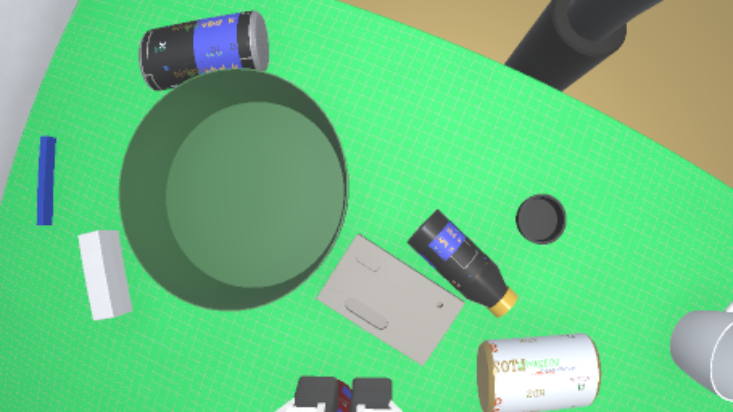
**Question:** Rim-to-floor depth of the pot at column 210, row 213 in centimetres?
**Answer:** 8.3

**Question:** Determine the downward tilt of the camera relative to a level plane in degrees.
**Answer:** 87

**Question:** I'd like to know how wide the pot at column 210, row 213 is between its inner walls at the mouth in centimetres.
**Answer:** 20.9

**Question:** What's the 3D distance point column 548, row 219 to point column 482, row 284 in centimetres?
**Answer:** 10.5

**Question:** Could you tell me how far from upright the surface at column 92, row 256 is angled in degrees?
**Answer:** 88

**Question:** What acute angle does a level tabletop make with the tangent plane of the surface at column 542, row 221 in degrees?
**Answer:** 0

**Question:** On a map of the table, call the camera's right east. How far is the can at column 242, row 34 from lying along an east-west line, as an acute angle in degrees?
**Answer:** 4

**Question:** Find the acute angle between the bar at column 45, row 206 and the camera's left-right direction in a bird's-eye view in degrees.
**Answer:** 89

